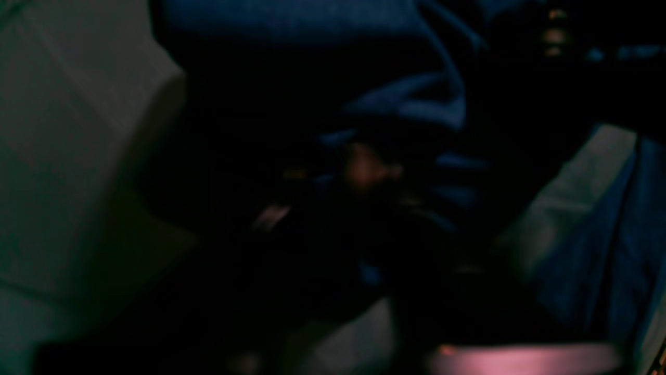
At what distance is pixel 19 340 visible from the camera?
10.1cm

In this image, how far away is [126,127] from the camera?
0.380ft

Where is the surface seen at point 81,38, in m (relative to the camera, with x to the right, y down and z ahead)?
(-0.105, -0.062, 0.113)

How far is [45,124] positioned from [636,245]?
0.32 m

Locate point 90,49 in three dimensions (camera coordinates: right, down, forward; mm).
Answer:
(-101, -57, 114)

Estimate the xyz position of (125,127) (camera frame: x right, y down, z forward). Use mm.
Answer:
(-88, -26, 116)

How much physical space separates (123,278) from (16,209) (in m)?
0.05

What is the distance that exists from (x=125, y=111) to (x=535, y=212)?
0.672ft

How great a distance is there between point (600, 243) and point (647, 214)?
46 millimetres

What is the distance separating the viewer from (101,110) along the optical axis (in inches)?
4.47

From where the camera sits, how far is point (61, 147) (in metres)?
0.11

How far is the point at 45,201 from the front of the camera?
0.11 m

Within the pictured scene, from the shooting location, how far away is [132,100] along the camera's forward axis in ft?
0.38

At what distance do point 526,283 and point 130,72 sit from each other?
0.21 meters

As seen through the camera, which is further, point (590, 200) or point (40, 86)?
point (590, 200)

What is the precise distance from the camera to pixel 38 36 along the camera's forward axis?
0.11 m

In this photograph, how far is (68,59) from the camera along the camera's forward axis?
11.1 centimetres

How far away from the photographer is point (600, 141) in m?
0.18

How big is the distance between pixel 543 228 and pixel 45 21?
0.831 feet

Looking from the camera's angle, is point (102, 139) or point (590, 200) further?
point (590, 200)

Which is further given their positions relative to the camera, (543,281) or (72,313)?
(543,281)
